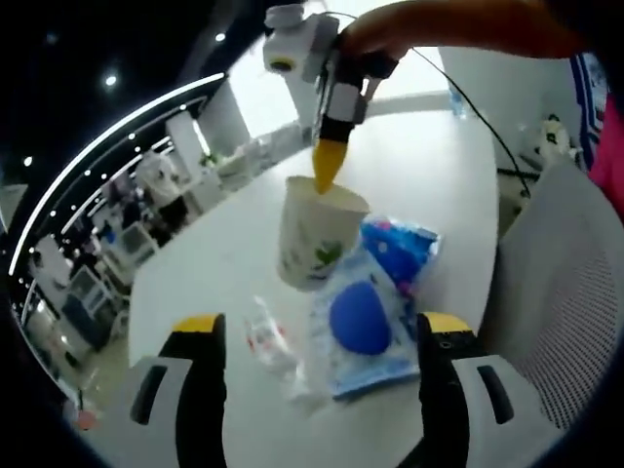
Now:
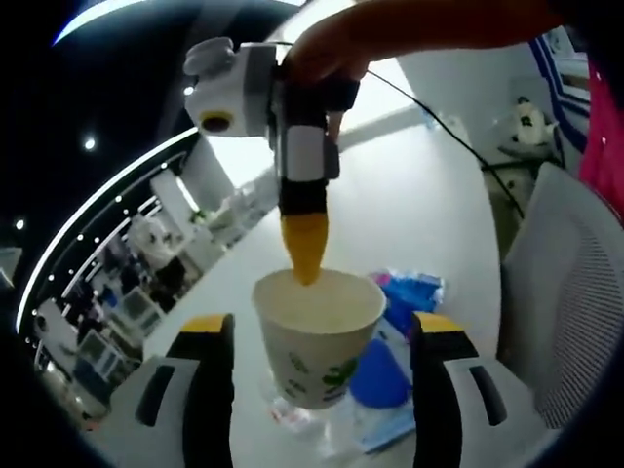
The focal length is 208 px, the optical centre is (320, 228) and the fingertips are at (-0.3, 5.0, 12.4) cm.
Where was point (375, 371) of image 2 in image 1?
[359, 314]
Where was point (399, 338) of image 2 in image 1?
[389, 286]
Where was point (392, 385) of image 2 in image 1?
[374, 333]
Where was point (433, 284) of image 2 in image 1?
[430, 238]
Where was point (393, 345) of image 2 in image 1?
[382, 292]
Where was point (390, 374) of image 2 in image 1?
[374, 321]
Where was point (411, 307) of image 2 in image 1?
[408, 256]
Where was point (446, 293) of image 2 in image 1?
[441, 249]
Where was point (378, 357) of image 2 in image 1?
[365, 300]
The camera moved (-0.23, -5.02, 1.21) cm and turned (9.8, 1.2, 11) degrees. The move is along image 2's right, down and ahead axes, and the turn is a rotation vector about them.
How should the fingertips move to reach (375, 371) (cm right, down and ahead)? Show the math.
Match in image 1: (359, 314)
Lens distortion: too large to triangulate
Depth ≈ 22.3 cm
Right of the camera ≈ 7.5 cm
Down from the camera ≈ 19.3 cm
From the fingertips = (right, down, depth) - fingertips = (7.5, 19.3, 22.3) - (-0.3, 5.0, 12.4) = (7.8, 14.3, 9.9) cm
Would closing now pinch that exact spot? no
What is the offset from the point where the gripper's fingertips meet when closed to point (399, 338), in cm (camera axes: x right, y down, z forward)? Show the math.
Match in image 1: (389, 286)
Lens distortion: too large to triangulate
Depth ≈ 25.0 cm
Right of the camera ≈ 11.3 cm
Down from the camera ≈ 15.7 cm
From the fingertips = (right, down, depth) - fingertips = (11.3, 15.7, 25.0) - (-0.3, 5.0, 12.4) = (11.6, 10.7, 12.6) cm
Would closing now pinch that exact spot? no
